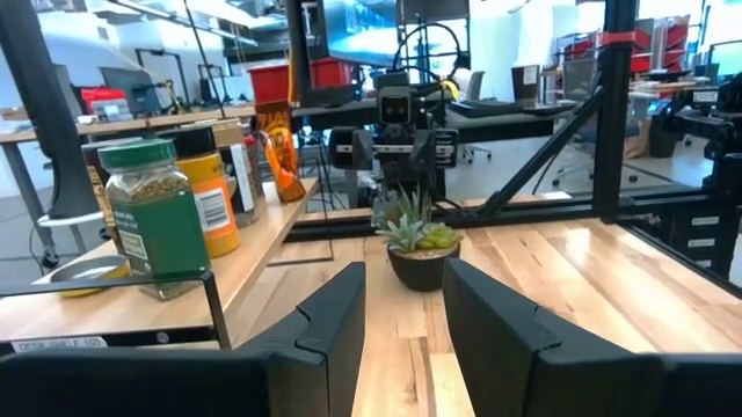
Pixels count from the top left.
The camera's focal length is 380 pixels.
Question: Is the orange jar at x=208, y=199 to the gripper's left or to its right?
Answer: left

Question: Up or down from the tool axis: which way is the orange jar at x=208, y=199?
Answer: down

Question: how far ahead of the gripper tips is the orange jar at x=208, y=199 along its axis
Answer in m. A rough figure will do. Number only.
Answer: 0.20

